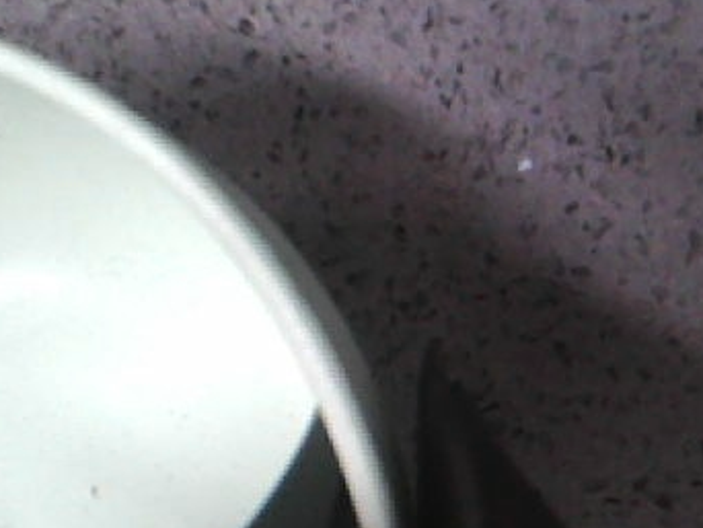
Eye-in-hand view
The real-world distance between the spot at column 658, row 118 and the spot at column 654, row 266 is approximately 2.3 centimeters.
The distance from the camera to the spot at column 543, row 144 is 16.1 centimeters.
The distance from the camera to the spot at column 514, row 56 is 16.2 centimeters.
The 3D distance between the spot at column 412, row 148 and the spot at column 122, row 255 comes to 4.9 centimeters.
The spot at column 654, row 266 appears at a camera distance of 15.7 centimeters.
